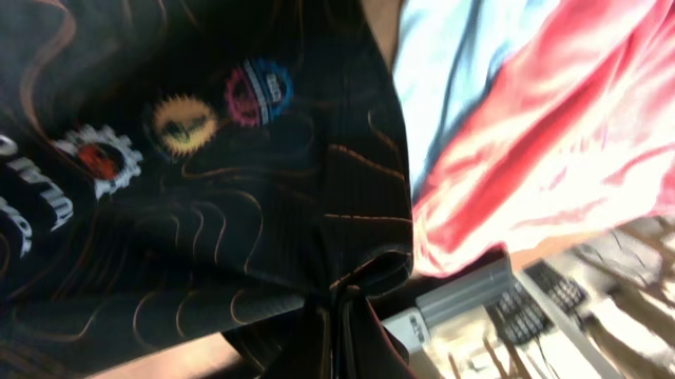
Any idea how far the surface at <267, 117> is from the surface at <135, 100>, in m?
0.075 meters
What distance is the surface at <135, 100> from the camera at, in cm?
19.4 centimeters
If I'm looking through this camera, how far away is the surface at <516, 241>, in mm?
345 millimeters
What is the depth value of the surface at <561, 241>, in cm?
36.4 centimeters
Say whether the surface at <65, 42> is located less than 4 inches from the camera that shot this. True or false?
false
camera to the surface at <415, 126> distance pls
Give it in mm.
244 millimeters
